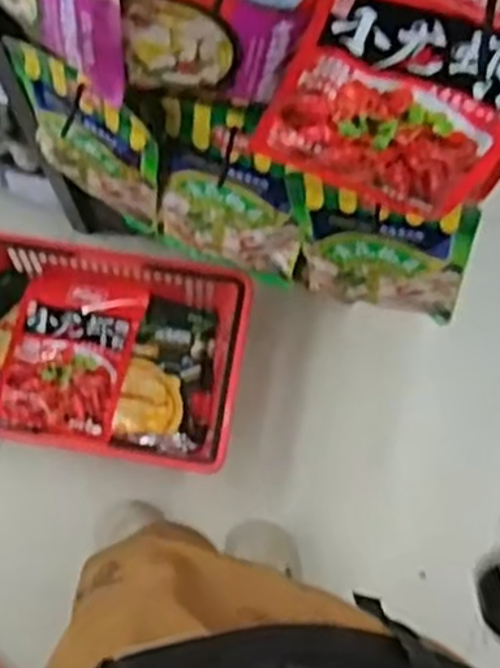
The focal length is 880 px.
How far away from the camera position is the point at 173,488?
134.6 centimetres

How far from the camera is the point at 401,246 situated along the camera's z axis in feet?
2.945

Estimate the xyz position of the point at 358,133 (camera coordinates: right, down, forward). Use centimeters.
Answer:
(8.3, -15.4, 69.2)

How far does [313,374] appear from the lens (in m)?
1.369

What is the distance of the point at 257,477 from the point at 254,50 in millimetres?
817

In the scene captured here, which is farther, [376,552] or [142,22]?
[376,552]

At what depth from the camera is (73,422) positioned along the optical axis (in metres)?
1.246

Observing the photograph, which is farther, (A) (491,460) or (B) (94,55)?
(A) (491,460)

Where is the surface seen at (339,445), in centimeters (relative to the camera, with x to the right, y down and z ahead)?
(13.7, 17.4, 137.5)

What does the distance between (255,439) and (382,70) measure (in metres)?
0.811

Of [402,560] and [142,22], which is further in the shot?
[402,560]

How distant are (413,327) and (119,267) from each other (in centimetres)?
48.9

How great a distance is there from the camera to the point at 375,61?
0.637 metres

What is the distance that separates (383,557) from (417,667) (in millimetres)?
890

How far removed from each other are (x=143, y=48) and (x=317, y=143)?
15.5 centimetres

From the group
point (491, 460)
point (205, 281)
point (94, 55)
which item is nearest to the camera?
point (94, 55)

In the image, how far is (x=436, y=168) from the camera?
2.321ft

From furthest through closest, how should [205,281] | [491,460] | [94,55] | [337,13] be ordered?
[491,460]
[205,281]
[94,55]
[337,13]

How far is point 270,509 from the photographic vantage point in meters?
1.354

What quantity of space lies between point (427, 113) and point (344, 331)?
2.398 feet

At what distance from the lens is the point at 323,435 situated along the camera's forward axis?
1360 millimetres

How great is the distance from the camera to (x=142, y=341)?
1343 mm

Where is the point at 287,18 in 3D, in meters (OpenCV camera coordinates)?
(0.026, -0.226, 0.642)
